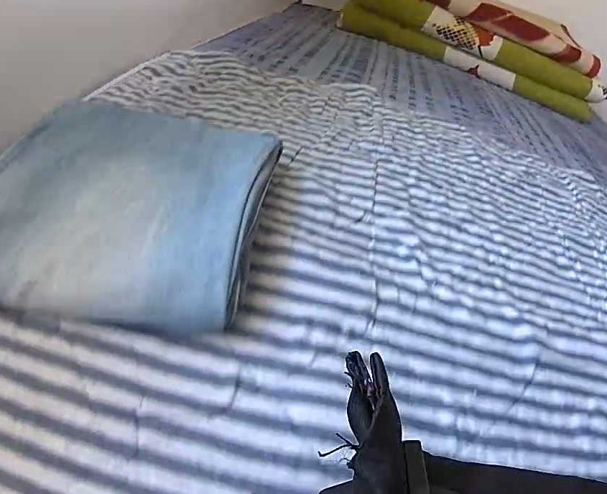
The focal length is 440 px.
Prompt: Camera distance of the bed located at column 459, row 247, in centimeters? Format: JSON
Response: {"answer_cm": 44.7}

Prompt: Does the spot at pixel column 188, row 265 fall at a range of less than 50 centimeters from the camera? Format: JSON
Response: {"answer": true}

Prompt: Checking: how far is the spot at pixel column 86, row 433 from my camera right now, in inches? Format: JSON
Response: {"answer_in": 9.0}

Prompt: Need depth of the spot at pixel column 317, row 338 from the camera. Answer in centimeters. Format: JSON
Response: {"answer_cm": 31.8}

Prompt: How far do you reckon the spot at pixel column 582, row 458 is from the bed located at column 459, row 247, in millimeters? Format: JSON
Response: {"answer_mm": 250}

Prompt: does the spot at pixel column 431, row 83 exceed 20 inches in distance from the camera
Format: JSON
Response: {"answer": true}

